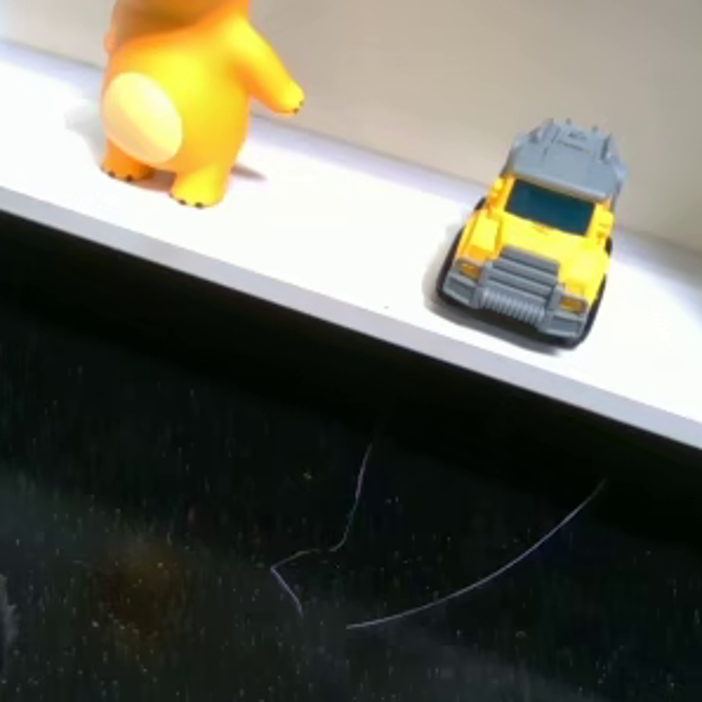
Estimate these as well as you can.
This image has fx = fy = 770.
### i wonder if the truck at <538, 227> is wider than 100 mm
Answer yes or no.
no

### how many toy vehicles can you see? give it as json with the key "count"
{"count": 1}

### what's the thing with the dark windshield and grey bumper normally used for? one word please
playing

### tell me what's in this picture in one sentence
an orange-yellow animal figure with a pale belly and a yellow and grey toy truck sit on a white ledge, with a dark, speckled surface in front that has a couple of thin hairs or threads on it.

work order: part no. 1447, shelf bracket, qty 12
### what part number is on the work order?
the part number is 1447.

